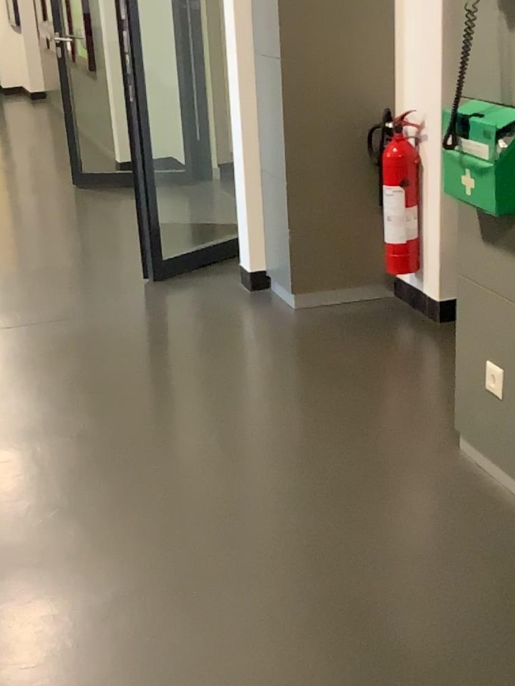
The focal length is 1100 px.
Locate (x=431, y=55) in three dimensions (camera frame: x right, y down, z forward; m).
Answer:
(0.69, -1.14, 4.44)

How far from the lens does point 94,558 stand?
297 cm

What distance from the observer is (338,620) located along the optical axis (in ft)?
8.63

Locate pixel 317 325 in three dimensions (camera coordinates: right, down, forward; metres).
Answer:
(0.26, -0.08, 4.79)

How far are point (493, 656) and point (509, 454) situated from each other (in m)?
0.82

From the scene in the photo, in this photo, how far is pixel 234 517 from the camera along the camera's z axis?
3.16m

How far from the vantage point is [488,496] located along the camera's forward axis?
3.20 m

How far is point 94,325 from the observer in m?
4.94

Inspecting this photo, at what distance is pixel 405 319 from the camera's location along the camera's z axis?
4.81m

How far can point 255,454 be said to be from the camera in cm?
355

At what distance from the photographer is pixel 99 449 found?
12.0 ft

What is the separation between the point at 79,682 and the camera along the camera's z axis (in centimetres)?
245

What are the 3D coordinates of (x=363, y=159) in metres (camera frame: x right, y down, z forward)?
(0.47, -0.80, 4.89)
